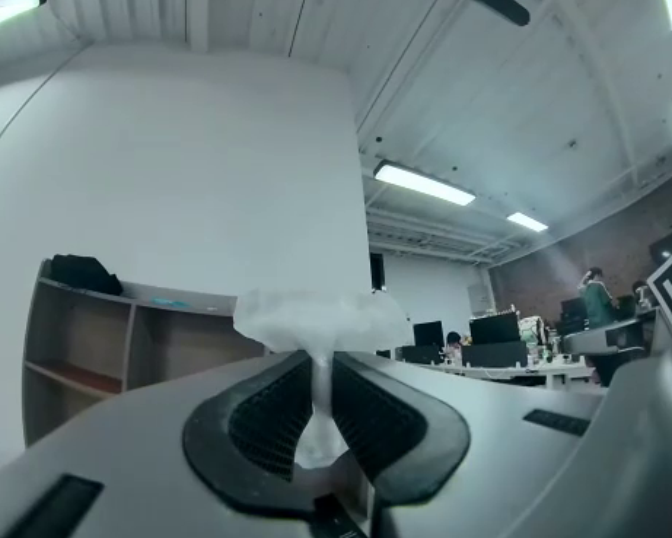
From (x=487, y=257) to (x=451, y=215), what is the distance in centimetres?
236.0

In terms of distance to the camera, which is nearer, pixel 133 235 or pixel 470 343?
pixel 133 235

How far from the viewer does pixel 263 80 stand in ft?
2.801

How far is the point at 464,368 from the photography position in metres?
2.293

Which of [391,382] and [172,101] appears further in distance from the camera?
[172,101]

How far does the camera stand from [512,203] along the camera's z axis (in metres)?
2.777

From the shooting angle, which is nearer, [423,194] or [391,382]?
[391,382]

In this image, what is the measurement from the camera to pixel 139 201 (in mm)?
513

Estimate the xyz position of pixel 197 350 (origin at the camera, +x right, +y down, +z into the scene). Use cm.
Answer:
(-35.9, 22.6, 50.5)

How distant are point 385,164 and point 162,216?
1533 mm

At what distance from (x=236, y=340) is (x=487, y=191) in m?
3.267

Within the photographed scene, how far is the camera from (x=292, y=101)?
2.886 feet

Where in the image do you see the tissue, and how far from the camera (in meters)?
(318, 321), 0.107 meters

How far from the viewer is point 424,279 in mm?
4213

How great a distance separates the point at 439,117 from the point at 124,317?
229.6 centimetres

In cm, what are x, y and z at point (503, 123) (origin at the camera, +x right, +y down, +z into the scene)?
(158.9, -128.1, 149.0)

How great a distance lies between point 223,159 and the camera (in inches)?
26.12

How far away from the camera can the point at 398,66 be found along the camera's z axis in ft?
3.679
